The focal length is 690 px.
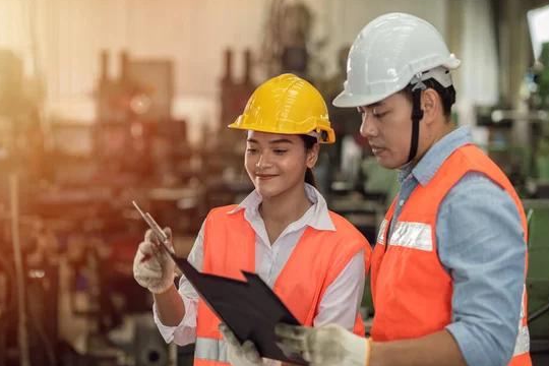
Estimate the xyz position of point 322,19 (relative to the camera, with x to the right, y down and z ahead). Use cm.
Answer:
(94, -317, 1347)

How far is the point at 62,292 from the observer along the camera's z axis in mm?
7439

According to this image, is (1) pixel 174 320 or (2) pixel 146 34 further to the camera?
(2) pixel 146 34

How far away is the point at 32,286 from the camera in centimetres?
427

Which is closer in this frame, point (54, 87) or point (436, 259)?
point (436, 259)

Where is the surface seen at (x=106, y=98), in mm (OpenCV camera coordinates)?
(-2124, -1072, 8732)

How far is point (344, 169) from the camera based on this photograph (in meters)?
7.10

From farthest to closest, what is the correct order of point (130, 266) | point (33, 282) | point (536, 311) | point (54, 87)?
point (54, 87), point (130, 266), point (33, 282), point (536, 311)

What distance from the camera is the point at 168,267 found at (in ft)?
5.62

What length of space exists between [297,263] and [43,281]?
3002 mm

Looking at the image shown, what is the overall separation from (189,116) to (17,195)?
28.8 ft

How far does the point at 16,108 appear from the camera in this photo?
16.9ft

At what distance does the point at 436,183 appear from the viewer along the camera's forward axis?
1.44m

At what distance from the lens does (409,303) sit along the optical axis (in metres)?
1.40

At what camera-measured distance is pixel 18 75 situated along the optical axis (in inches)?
205

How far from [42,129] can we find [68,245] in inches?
63.7

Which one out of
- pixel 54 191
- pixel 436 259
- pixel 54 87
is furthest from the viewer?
pixel 54 87

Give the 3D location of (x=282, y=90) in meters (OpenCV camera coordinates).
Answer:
(0.02, -0.25, 1.86)

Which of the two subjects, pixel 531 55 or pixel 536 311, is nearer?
pixel 536 311

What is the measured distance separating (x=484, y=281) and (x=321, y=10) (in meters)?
12.8

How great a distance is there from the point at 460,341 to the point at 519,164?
5699 millimetres

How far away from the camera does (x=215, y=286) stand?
140 cm

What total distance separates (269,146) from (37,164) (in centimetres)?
566
